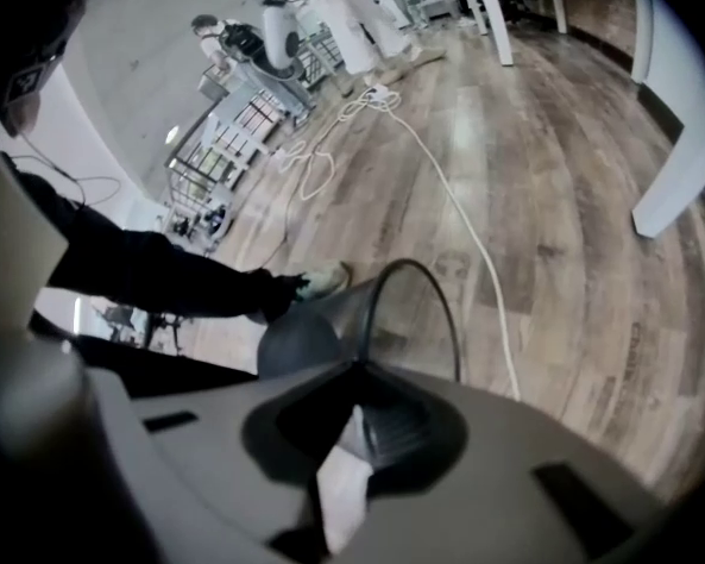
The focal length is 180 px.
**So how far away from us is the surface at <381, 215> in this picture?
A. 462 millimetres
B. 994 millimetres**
A

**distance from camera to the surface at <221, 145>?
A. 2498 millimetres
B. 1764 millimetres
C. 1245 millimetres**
B

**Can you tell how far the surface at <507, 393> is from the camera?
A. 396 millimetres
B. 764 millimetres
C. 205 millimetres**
C

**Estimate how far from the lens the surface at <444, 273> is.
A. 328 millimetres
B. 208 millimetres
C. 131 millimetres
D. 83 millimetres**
A

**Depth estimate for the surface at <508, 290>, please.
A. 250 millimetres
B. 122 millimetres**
A

